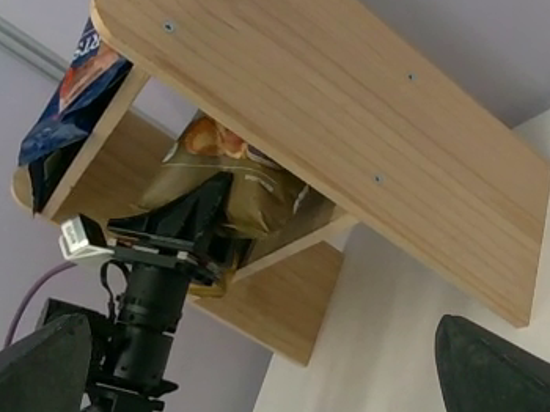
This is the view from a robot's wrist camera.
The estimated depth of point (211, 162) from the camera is 0.575 metres.
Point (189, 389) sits 0.958 metres from the camera.
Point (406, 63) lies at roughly 0.605 metres from the camera.
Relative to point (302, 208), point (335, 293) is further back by 0.313 metres.
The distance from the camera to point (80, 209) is 0.789 metres.
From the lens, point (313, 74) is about 0.536 metres away.
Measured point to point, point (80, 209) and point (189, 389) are 0.350 metres apart.
